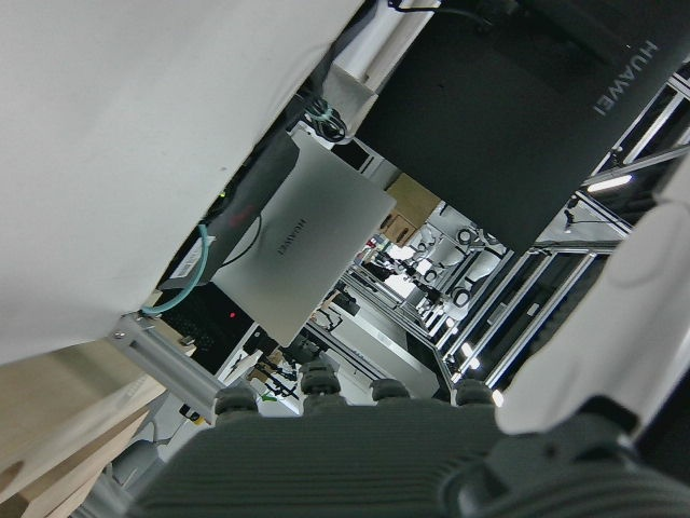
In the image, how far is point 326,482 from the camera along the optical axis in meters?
0.09

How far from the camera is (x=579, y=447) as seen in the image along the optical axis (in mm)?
75

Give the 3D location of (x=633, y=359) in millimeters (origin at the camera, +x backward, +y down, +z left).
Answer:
(-88, 17, -50)

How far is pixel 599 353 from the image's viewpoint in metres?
0.09

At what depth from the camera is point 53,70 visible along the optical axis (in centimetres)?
24.4

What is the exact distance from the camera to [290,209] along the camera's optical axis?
0.79 metres

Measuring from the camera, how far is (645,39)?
0.63 m

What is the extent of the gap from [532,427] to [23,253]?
13.31 inches

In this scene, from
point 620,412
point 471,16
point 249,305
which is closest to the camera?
point 620,412

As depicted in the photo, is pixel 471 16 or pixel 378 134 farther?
pixel 378 134

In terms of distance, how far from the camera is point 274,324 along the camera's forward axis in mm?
832

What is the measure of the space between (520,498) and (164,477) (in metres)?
0.06

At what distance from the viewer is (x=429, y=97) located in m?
0.69

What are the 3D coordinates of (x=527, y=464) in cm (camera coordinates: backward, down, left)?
(-7.8, 3.2, -2.8)

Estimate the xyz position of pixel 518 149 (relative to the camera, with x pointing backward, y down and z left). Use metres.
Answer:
(-0.689, -0.156, -0.236)

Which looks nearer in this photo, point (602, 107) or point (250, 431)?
point (250, 431)

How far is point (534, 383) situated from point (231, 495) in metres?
0.06

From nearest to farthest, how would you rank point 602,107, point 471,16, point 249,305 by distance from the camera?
point 471,16, point 602,107, point 249,305

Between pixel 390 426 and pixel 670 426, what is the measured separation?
6.4cm

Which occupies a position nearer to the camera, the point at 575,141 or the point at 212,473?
the point at 212,473

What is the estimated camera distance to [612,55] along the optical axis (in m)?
0.64

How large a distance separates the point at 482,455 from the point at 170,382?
0.56 meters

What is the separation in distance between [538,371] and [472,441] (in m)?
0.02
